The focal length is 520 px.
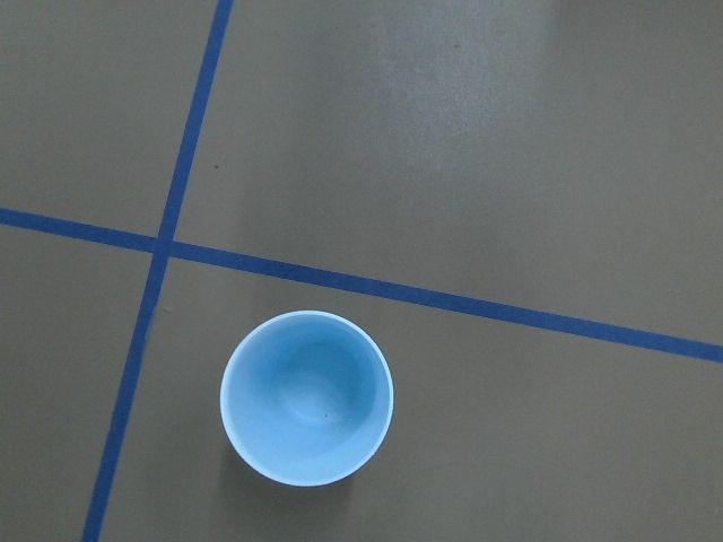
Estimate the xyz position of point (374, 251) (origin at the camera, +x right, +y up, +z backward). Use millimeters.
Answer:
(8, 11, -321)

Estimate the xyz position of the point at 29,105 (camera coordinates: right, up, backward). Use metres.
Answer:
(-0.214, 0.105, -0.334)

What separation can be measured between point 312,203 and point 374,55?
0.10m

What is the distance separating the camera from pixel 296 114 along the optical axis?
0.33 m

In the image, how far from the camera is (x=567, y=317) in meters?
0.32

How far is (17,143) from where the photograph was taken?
0.33 meters

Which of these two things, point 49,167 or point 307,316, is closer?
point 307,316

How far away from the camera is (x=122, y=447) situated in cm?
31.2

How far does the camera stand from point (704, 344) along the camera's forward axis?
31.3cm

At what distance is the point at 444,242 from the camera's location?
0.32m

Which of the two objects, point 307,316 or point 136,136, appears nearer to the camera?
point 307,316

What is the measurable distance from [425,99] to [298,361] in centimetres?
18.2

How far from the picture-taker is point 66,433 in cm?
31.3

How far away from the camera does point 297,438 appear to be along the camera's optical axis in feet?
0.93

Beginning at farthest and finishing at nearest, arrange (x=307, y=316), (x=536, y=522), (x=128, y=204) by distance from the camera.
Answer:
1. (x=128, y=204)
2. (x=536, y=522)
3. (x=307, y=316)

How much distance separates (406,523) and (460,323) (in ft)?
0.40

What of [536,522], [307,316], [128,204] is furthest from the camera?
[128,204]

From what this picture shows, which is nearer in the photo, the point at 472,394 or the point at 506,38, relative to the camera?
the point at 472,394

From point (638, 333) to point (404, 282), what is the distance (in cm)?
14.4

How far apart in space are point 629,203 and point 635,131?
4.7 cm

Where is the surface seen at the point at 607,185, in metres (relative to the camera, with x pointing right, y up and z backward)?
(0.152, 0.052, -0.324)

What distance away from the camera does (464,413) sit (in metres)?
0.31

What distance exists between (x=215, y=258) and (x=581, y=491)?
26.0 centimetres
